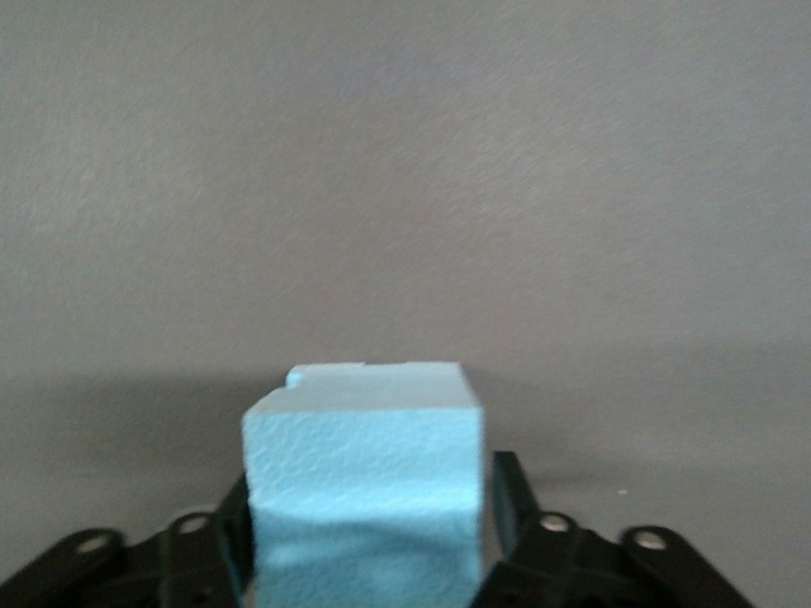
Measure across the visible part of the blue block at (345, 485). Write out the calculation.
Physical size ≈ 5.8 cm
Edges: (249, 485), (482, 485)
Size in pixels = 482 - 249 = 233 px
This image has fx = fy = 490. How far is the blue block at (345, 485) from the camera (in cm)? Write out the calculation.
Distance from the camera = focal length · physical size / size in pixels = 490 · 5.8 / 233 = 12.2 cm
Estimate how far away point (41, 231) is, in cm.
16.8
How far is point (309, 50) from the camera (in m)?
0.169
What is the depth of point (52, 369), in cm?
17.1
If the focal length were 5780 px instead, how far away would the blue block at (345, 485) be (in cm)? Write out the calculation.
Distance from the camera = focal length · physical size / size in pixels = 5780 · 5.8 / 233 = 143.9 cm
